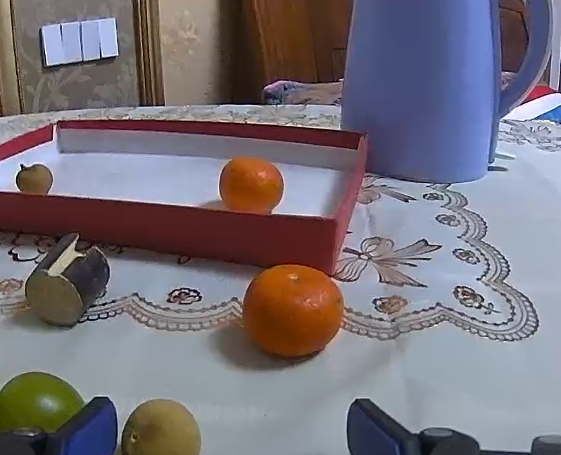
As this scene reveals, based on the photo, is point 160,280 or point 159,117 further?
point 159,117

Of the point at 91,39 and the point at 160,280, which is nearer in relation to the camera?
the point at 160,280

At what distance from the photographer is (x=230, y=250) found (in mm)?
302

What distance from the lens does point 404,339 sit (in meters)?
0.239

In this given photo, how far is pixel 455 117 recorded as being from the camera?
0.445 metres

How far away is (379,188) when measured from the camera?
0.427 meters

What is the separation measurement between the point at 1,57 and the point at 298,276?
989mm

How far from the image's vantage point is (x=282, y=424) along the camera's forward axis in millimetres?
190

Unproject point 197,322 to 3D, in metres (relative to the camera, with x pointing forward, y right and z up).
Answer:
(0.252, -0.040, -0.046)

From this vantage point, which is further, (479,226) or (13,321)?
(479,226)

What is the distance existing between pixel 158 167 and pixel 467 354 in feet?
1.082

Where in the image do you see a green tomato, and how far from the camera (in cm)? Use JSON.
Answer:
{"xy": [35, 407], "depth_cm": 15.6}

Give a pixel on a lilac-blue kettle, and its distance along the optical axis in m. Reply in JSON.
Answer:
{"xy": [419, 52], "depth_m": 0.429}

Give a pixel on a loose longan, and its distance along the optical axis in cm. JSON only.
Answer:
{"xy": [162, 451], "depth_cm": 15.2}

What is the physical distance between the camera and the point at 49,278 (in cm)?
23.4

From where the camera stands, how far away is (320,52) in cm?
144.2

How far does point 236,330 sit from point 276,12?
1238mm

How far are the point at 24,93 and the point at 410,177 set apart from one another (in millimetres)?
890

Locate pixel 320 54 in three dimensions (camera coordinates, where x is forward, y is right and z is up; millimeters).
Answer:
(1442, 120, 494)

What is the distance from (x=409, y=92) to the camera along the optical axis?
44.2 centimetres
